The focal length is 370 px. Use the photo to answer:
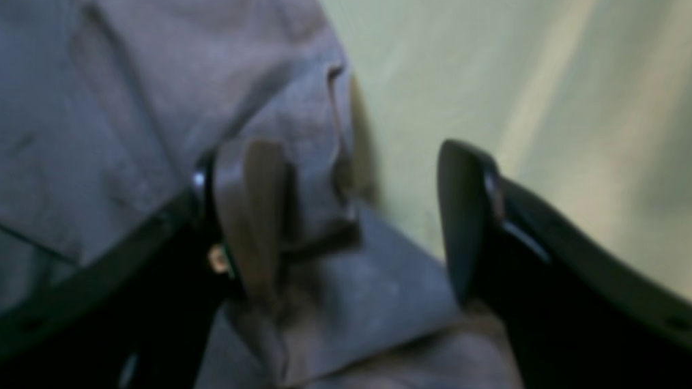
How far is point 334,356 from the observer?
0.415 feet

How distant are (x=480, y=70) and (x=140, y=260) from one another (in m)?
0.137

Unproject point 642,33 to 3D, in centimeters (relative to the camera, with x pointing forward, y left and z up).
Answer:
(14.7, -12.1, 6.5)

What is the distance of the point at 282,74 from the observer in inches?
5.33

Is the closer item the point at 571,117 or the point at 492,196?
the point at 492,196

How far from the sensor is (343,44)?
0.494ft

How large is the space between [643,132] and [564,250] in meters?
0.119

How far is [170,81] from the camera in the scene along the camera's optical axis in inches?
5.41

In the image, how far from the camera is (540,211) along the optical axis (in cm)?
7.8

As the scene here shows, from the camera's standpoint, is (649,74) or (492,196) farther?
(649,74)

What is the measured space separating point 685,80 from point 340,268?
0.157 m

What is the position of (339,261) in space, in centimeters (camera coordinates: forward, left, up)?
(13.1, 0.2, -2.4)

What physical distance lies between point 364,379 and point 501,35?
0.465ft

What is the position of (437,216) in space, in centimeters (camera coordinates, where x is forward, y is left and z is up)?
(14.4, -3.6, -0.9)

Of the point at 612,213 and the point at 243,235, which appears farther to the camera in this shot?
the point at 612,213

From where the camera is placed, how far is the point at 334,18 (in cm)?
15.2

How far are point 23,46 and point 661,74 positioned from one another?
0.815 ft

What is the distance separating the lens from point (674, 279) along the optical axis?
0.142 metres

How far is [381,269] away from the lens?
13.0cm

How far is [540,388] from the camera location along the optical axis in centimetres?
7.2
